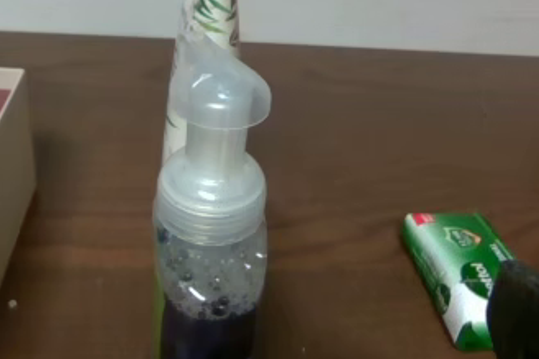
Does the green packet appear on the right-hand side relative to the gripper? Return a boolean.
True
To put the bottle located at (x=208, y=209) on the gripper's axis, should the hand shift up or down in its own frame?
Down.
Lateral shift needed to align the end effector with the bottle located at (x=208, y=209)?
Left 6 mm.
